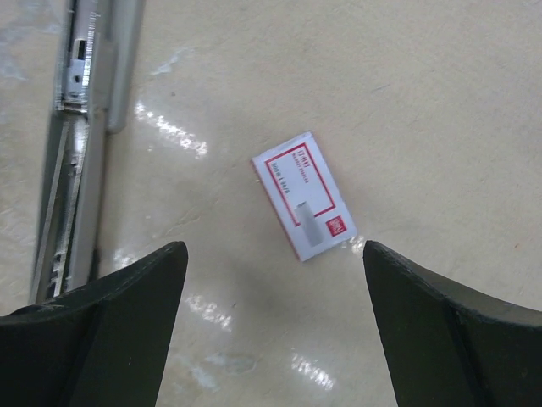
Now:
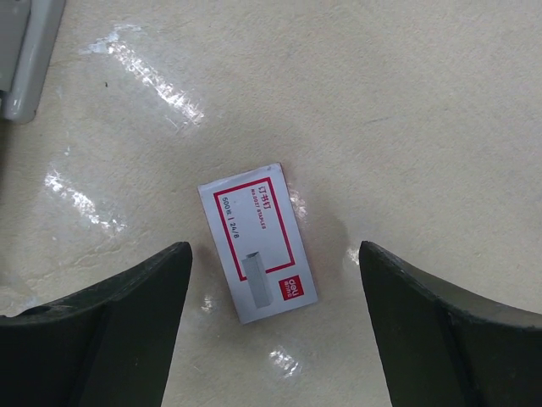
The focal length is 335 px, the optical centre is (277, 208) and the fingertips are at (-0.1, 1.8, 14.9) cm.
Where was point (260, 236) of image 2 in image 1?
[305, 189]
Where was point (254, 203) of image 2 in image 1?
[296, 164]
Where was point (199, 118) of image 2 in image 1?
[245, 107]
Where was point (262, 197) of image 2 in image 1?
[301, 159]
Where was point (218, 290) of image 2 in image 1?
[279, 238]
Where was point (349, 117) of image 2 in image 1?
[359, 88]
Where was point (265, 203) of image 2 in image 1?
[305, 163]
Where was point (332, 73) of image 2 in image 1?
[340, 58]
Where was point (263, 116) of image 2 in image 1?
[294, 98]
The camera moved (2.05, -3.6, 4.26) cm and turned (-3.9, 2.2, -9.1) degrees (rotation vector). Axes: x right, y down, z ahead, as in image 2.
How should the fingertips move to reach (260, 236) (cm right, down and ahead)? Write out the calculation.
Match in image 1: (305, 189)
Lens distortion: small
Without the rotation = (305, 189) rotated by (3.9, -2.2, 9.1) degrees = (297, 170)
Disparity in y = 170 - 236 = -66 px
Pixels from centre = 170 - 208 = -38 px
Depth = (focal length · move down - pixels from centre · move ahead) / disparity = (335 · (-3.6) - (-38) · 4.26) / (-66) = (-1206 - (-161.88)) / (-66) = -1044.12 / (-66) = 15.8 cm
Right of the camera = (x - centre x) · depth / focal length = (260 - 277) · 15.8 / 335 = -0.8 cm
Down from the camera = (y - centre y) · depth / focal length = (236 - 208) · 15.8 / 335 = 1.3 cm
Offset = (right, down, depth) - fingertips = (-0.8, 1.3, 15.8) - (-0.1, 1.8, 14.9) = (-0.7, -0.5, 0.9) cm
Is that point where the fingertips would close? maybe
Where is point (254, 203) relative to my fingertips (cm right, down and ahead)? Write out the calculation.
Match in image 1: (296, 164)
Lens distortion: small
Without the rotation = (296, 164) rotated by (3.9, -2.2, 9.1) degrees = (292, 143)
Disparity in y = 143 - 203 = -60 px
Pixels from centre = 143 - 208 = -65 px
Depth = (focal length · move down - pixels from centre · move ahead) / disparity = (335 · (-3.6) - (-65) · 4.26) / (-60) = (-1206 - (-276.9)) / (-60) = -929.1 / (-60) = 15.5 cm
Right of the camera = (x - centre x) · depth / focal length = (254 - 277) · 15.5 / 335 = -1.1 cm
Down from the camera = (y - centre y) · depth / focal length = (203 - 208) · 15.5 / 335 = -0.2 cm
Offset = (right, down, depth) - fingertips = (-1.1, -0.2, 15.5) - (-0.1, 1.8, 14.9) = (-1.0, -2.0, 0.6) cm
Is that point where the fingertips would close? no
